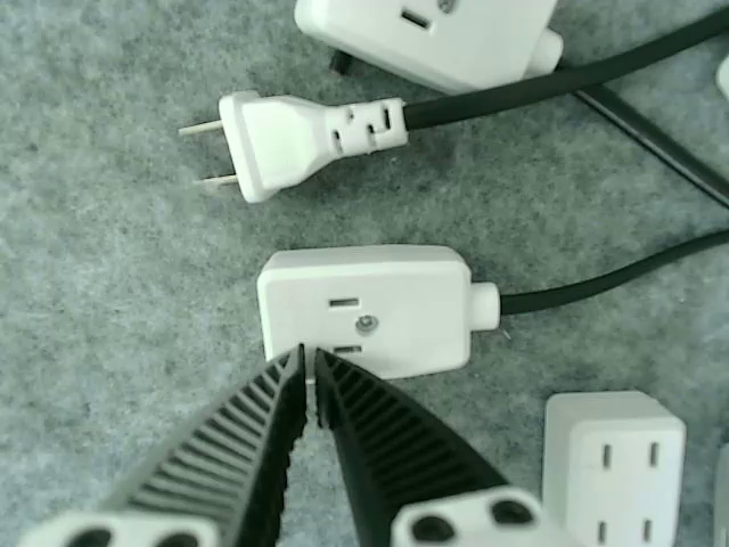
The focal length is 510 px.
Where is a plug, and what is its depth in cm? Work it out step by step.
Position in the image: (395, 308)
Opposite edges: (260, 311), (499, 311)
Size in pixels = 499 − 260 = 239 px
Real size ≈ 5.7 cm
Distance from the camera = focal length × real size / size in pixels = 510 × 5.7 / 239 = 12.2 cm
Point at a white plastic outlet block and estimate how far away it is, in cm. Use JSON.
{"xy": [613, 445], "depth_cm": 13.0}
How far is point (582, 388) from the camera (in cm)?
14.8
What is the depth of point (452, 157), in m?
0.13
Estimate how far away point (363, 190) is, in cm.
13.2
